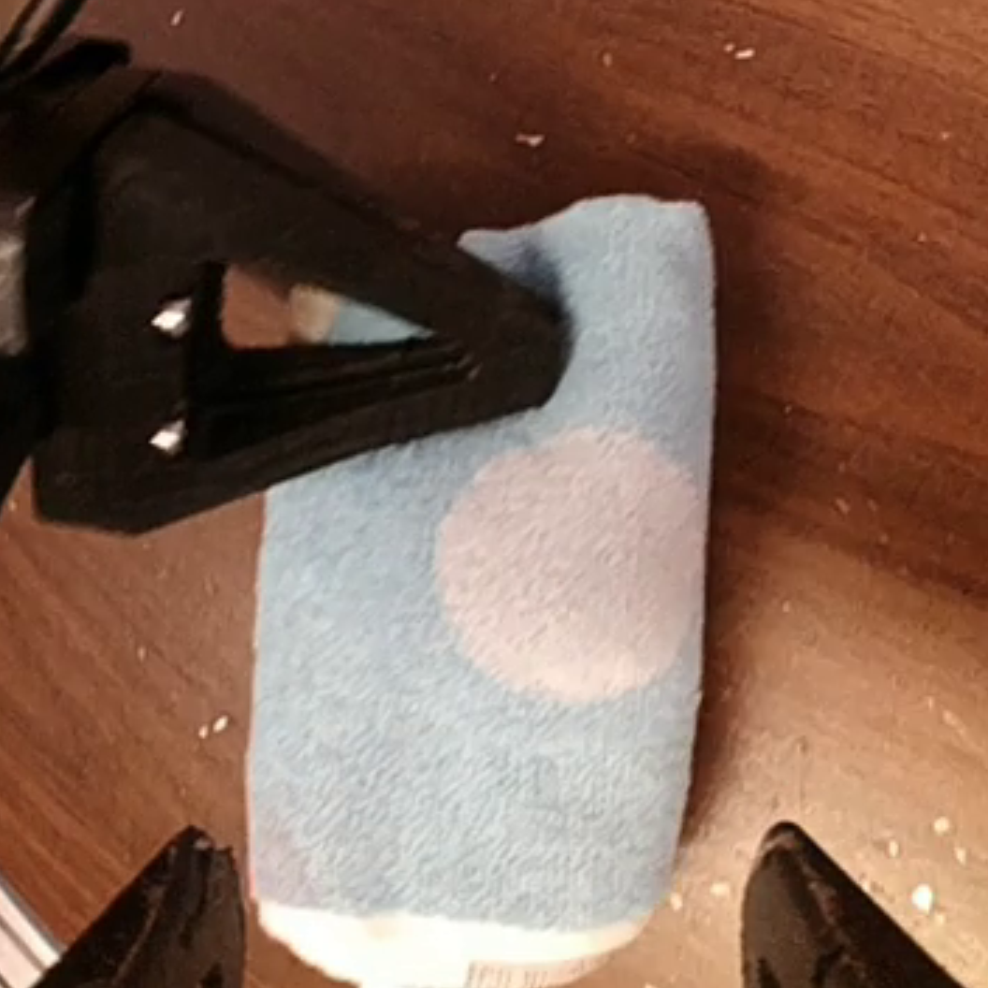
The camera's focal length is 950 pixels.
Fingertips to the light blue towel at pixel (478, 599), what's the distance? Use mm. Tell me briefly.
Around 61 mm, I'd say.
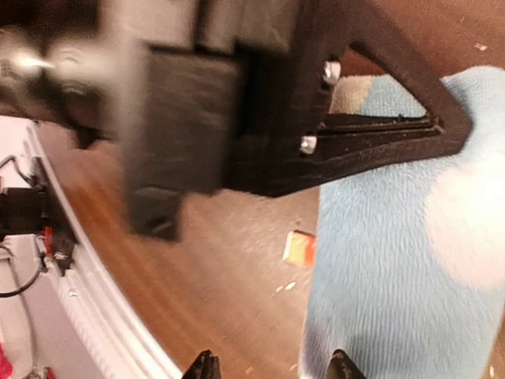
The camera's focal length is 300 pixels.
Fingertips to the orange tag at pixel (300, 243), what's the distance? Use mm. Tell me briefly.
Around 72 mm, I'd say.
